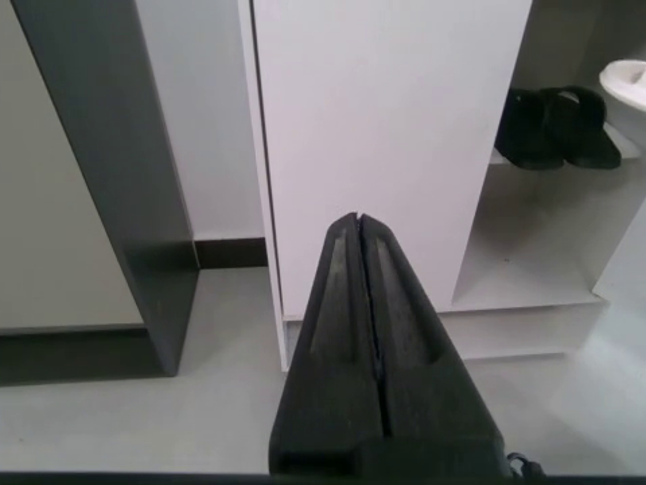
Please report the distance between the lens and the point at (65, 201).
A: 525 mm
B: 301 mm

A: 525 mm

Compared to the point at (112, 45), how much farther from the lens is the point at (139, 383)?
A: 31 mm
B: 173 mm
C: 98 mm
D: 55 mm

B: 173 mm

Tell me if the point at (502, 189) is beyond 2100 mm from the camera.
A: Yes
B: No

B: No

